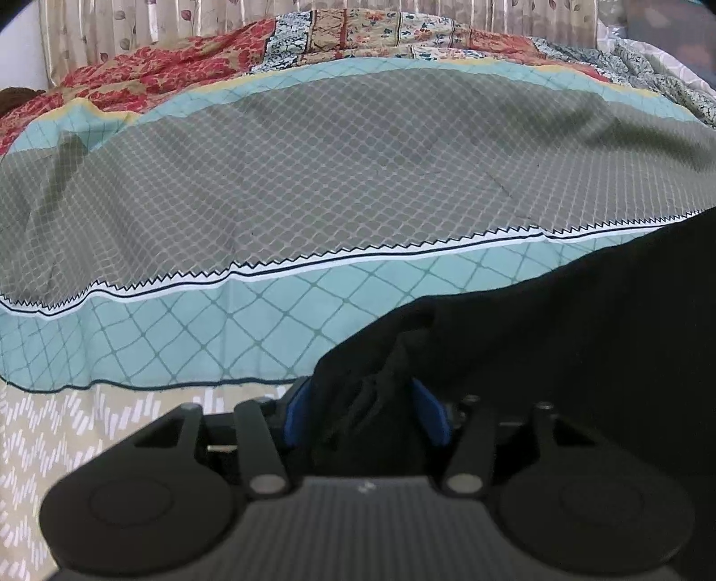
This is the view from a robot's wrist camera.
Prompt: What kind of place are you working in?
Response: It looks like a bedroom, with a bed covered in patterned bedding.

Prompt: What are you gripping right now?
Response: A piece of black fabric

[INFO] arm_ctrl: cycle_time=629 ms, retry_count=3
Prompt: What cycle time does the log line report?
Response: 629 ms

Prompt: Estimate the distance from the camera to the red floral quilt at (148,76). Measure in metres. No need to be exact.
Response: 0.41

Prompt: I want to know how far the spot at (144,99) is from the camera. Measure in metres. No need to be exact.
Response: 0.37

Prompt: In this photo, does the spot at (326,223) lie less than 0.41 meters from the point the shot was taken from?
Response: Yes

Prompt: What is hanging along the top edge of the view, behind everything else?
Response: It is a pale curtain with a small dark reddish pattern.

